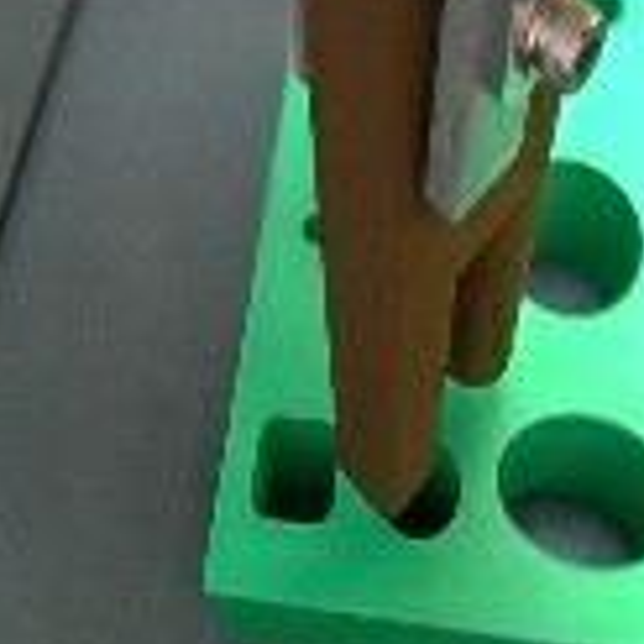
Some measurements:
Input: Let me know the depth of the point at (28,44). Give it in metres.
Output: I'd estimate 0.40 m.
Input: What's the distance from my viewpoint to the point at (201,280) in metres?
Output: Approximately 0.36 m.
Input: what is distance of the point at (222,243) to the camera
Give it in metres.
Output: 0.36 m, roughly.
Input: Of the two, the point at (117,589) and the point at (196,34), which one is farther back?
Output: It would be the point at (196,34).
Input: How far away from the viewer does the point at (13,578) sit in metres?
Output: 0.31 m or so.
Input: Looking at this photo, what's the depth of the point at (175,547) in metres?
Output: The camera is 0.31 m from the point at (175,547).
